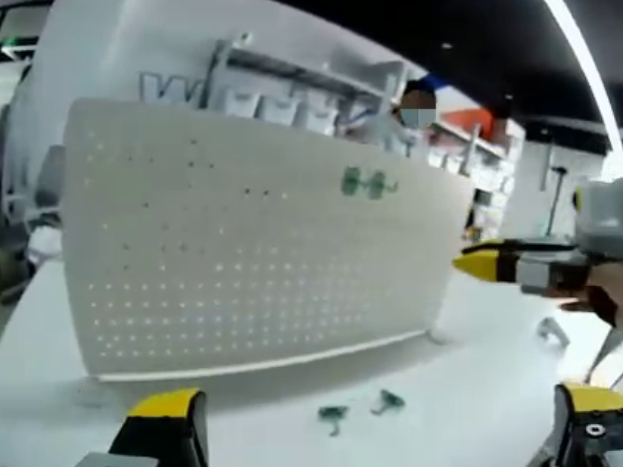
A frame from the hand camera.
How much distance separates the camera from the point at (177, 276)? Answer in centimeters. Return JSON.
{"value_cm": 38.1}
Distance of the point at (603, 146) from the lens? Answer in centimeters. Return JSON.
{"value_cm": 328.4}
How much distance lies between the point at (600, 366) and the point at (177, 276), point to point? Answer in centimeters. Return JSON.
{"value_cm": 99.1}
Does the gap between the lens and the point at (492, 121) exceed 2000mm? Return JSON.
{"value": true}
